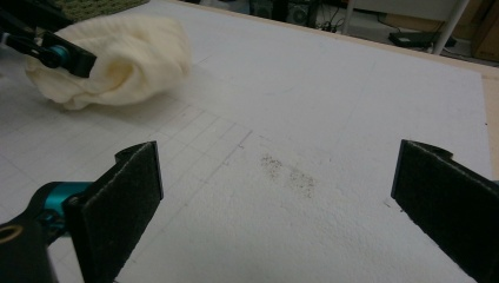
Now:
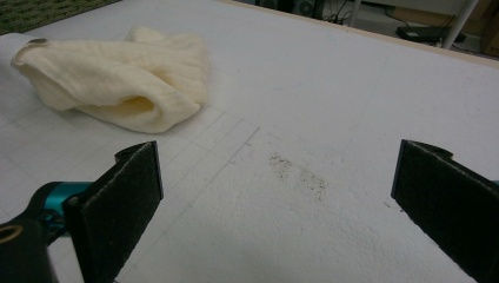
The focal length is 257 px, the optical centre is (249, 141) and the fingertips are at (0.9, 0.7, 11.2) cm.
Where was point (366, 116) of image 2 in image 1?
[354, 118]
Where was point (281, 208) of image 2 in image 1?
[272, 205]
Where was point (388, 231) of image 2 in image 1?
[373, 225]
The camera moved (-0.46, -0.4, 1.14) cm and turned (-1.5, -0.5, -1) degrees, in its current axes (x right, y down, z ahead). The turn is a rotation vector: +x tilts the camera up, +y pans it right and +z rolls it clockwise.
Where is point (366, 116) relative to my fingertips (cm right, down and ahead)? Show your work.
Match in image 1: (354, 118)
Lens distortion: small
Corrected for the turn = (354, 118) rotated by (1.5, 0.5, 1) degrees = (357, 113)
Disparity in x = 357 - 366 = -9 px, too small to triangulate
Depth ≈ 24.8 cm
Right of the camera = (x - centre x) · depth / focal length = (366 - 249) · 24.8 / 257 = 11.3 cm
Down from the camera = (y - centre y) · depth / focal length = (116 - 141) · 24.8 / 257 = -2.4 cm
From the fingertips = (right, down, depth) - fingertips = (11.3, -2.4, 24.8) - (0.9, 0.7, 11.2) = (10.4, -3.1, 13.6) cm
Would the fingertips close on that exact spot? no
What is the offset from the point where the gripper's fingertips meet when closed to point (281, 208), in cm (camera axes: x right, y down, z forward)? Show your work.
Match in image 1: (272, 205)
Lens distortion: small
Corrected for the turn = (272, 205) rotated by (1.5, 0.5, 1) degrees = (273, 198)
Disparity in y = 198 - 208 = -10 px
Pixels from centre = 198 - 141 = 57 px
Depth = (focal length · move down - pixels from centre · move ahead) / disparity = (257 · (-0.4) - 57 · 1.14) / (-10) = (-102.8 - 64.98) / (-10) = -167.78 / (-10) = 16.8 cm
Right of the camera = (x - centre x) · depth / focal length = (281 - 249) · 16.8 / 257 = 2.1 cm
Down from the camera = (y - centre y) · depth / focal length = (208 - 141) · 16.8 / 257 = 4.4 cm
From the fingertips = (right, down, depth) - fingertips = (2.1, 4.4, 16.8) - (0.9, 0.7, 11.2) = (1.2, 3.7, 5.6) cm
Would the fingertips close on that exact spot? no
